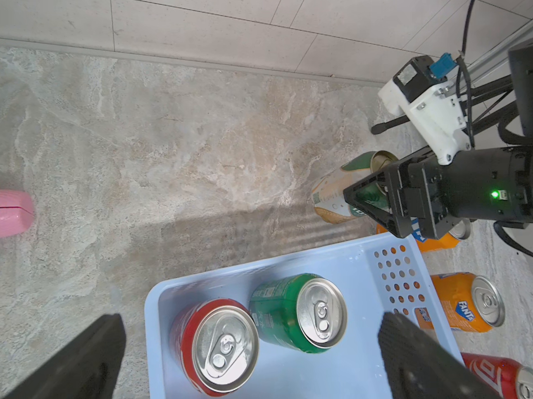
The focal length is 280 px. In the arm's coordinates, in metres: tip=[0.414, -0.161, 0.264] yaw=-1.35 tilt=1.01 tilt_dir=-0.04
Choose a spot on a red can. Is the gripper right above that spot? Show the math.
Red can: pixel (213, 329)
Where the gripper would land: (183, 323)
Error right in the image ≈ 0.020 m
Error up in the image ≈ -0.005 m
Image right, in the arm's axes = (cos(yaw), sin(yaw)) = (cos(-1.35), sin(-1.35)) = (0.219, -0.976)
Image up, in the arm's axes = (-sin(yaw), cos(yaw)) = (0.976, 0.219)
Move = error right · image right + error up · image up = 0.020 · (0.219, -0.976) + (-0.005) · (0.976, 0.219) = (0.000, -0.021) m
New position = tip + move = (0.414, -0.161) + (0.000, -0.021) = (0.414, -0.182) m
Length of the move = √(0.000² + (-0.021)²) = 0.021 m
Lined up (within 0.02 m)? 0.021 ≥ 0.02, so no
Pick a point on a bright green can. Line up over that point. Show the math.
Bright green can: pixel (299, 310)
Where the gripper would land: (183, 323)
Error right in the image ≈ 0.096 m
Error up in the image ≈ 0.008 m
Image right, in the arm's axes = (cos(yaw), sin(yaw)) = (cos(-1.35), sin(-1.35)) = (0.219, -0.976)
Image up, in the arm's axes = (-sin(yaw), cos(yaw)) = (0.976, 0.219)
Move = error right · image right + error up · image up = 0.096 · (0.219, -0.976) + 0.008 · (0.976, 0.219) = (0.029, -0.092) m
New position = tip + move = (0.414, -0.161) + (0.029, -0.092) = (0.443, -0.253) m
Length of the move = √(0.029² + (-0.092)²) = 0.096 m
Lined up already (within 0.02 m)? 0.096 ≥ 0.02, so no
